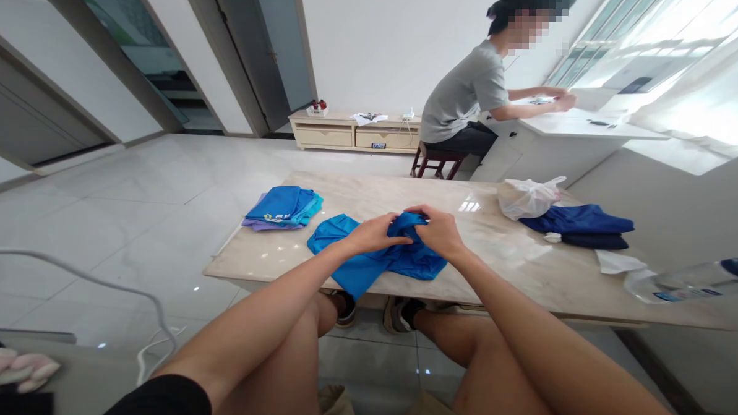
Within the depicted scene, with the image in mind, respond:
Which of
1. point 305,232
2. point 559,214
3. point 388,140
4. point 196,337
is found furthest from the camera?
point 388,140

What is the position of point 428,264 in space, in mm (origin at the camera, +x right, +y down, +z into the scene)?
(169, 216, 551)

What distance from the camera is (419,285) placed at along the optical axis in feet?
1.679

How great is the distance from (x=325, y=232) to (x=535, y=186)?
77.3 centimetres

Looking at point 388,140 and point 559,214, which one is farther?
point 388,140

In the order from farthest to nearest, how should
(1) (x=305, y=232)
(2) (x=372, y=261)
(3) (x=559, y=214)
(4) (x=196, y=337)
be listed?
1. (3) (x=559, y=214)
2. (1) (x=305, y=232)
3. (2) (x=372, y=261)
4. (4) (x=196, y=337)

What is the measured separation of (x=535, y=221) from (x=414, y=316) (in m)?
0.613

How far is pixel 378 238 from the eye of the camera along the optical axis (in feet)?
1.203

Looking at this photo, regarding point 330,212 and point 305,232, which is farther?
point 330,212

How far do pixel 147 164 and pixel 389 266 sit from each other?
2.744 meters

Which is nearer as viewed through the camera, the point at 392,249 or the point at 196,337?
the point at 196,337

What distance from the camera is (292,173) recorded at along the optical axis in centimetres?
101.1

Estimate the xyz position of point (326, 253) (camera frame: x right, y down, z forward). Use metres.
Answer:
(-0.071, 0.101, 0.316)

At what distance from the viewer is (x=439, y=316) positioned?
1.637ft

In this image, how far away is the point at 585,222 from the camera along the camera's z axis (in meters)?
0.658

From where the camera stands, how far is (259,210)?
0.640m

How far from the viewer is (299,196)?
724 millimetres

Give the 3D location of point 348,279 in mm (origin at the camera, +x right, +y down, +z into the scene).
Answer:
(-55, 253, 497)

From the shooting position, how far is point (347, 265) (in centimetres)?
51.5

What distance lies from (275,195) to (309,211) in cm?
15.2

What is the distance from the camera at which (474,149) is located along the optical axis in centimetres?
124.9

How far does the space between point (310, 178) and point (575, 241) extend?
106.5 cm

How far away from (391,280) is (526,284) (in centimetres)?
37.7
